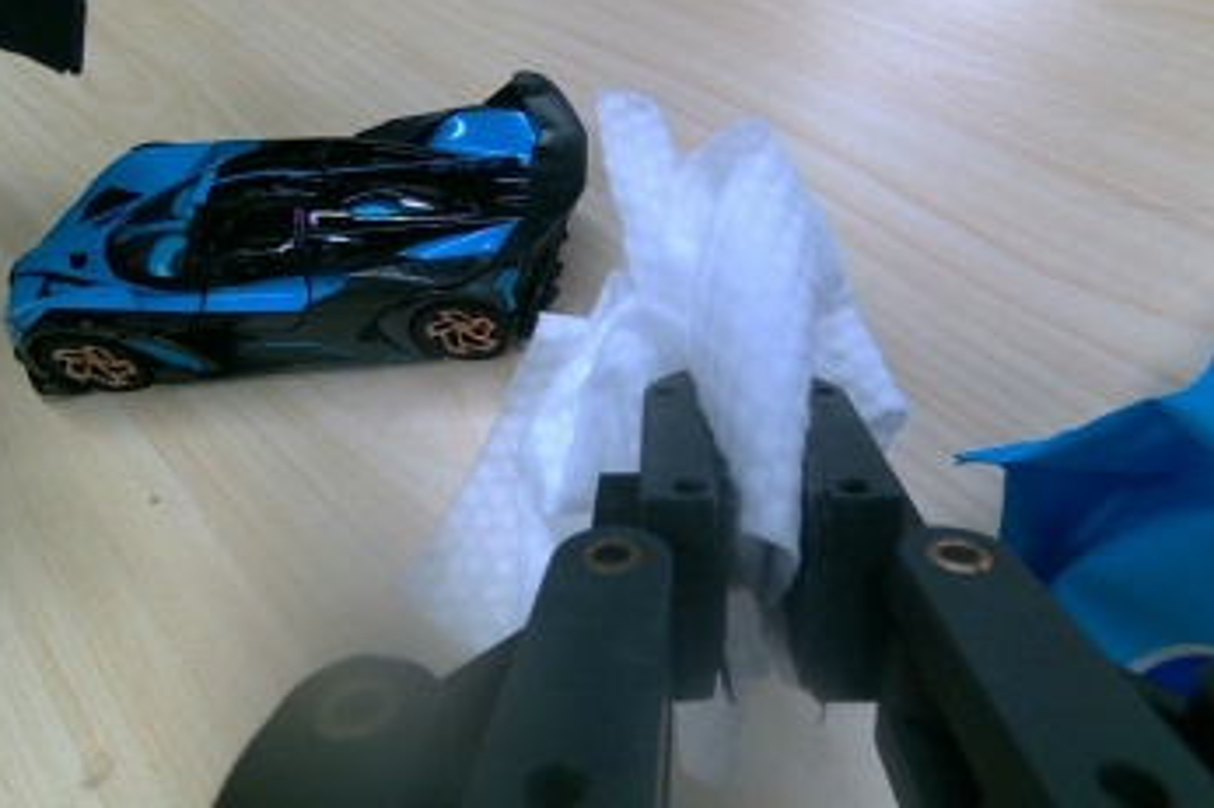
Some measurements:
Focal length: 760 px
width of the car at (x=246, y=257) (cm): 5.7
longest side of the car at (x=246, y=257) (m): 0.137
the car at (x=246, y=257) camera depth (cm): 17.2
